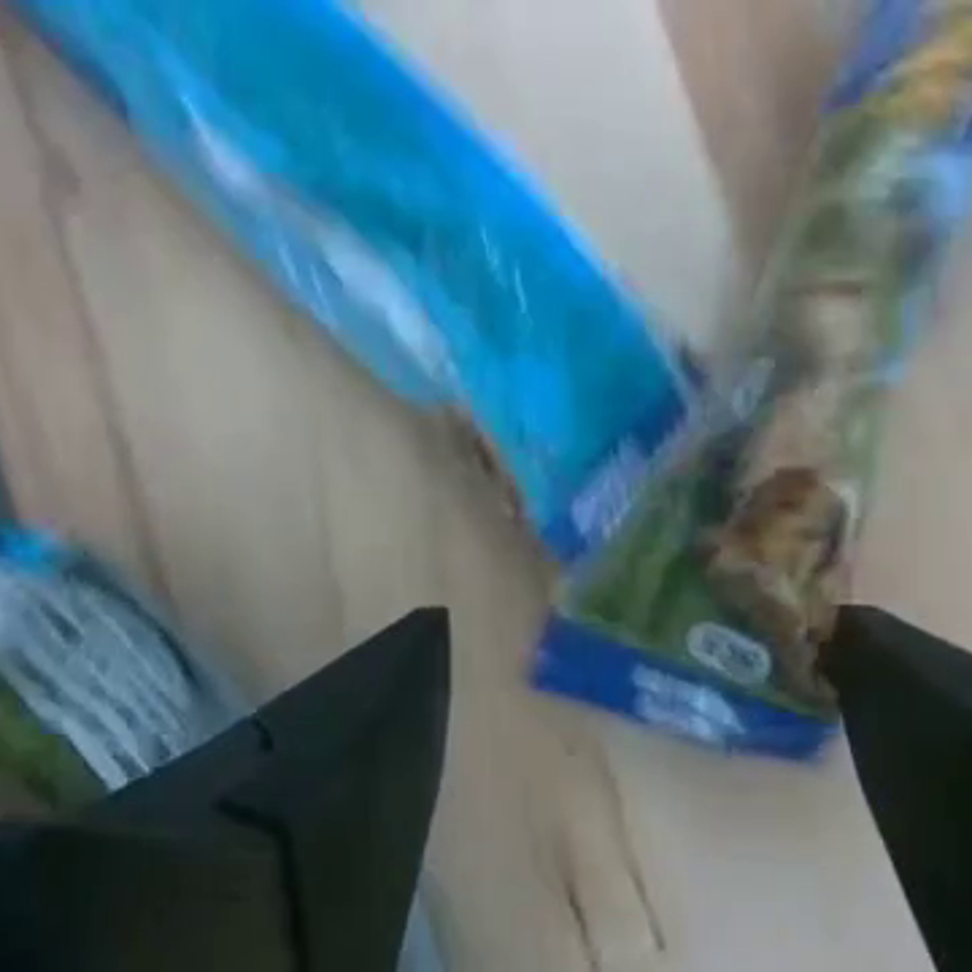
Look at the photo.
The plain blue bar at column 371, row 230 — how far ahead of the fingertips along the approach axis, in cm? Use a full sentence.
Along the gripper's pointing direction, the plain blue bar at column 371, row 230 lies ahead of the fingertips by 2.2 centimetres.
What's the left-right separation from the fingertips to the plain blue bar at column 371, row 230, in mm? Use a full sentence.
The horizontal offset in the image from the tool tip to the plain blue bar at column 371, row 230 is 35 millimetres left.
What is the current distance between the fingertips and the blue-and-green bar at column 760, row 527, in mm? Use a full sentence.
Measured at the fingertips, my distance to the blue-and-green bar at column 760, row 527 is 20 millimetres.
